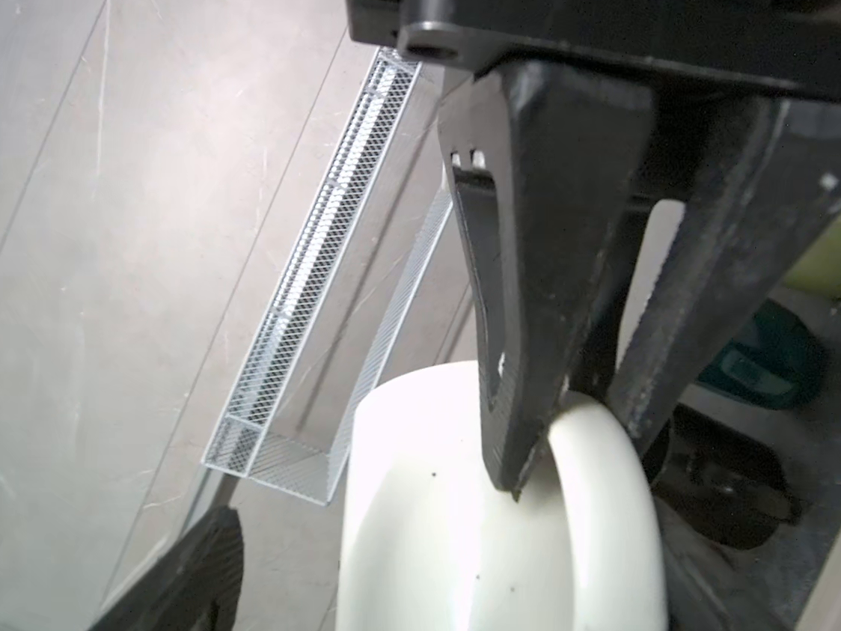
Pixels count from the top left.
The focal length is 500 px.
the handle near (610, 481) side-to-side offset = right by 0.030 meters
